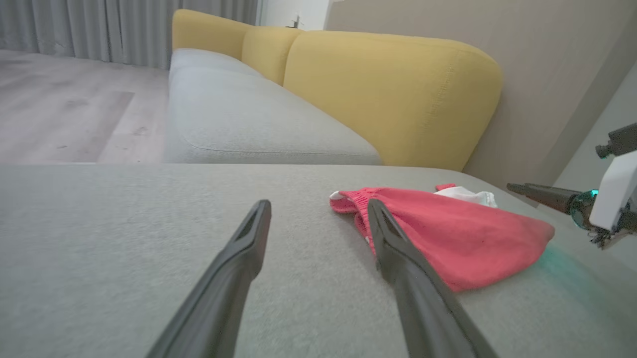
Input: For the surface at (x=421, y=275) and the surface at (x=571, y=334), whose distance to the camera is larger?
Output: the surface at (x=571, y=334)
Input: For the surface at (x=482, y=49) and the surface at (x=232, y=220), whose distance to the camera is larger?
Output: the surface at (x=482, y=49)
Input: For the surface at (x=519, y=102) and the surface at (x=437, y=18), whose distance to the camera is larger?
Output: the surface at (x=437, y=18)
Input: please estimate depth for the surface at (x=390, y=67)
Measure in cm.
Output: approx. 76 centimetres
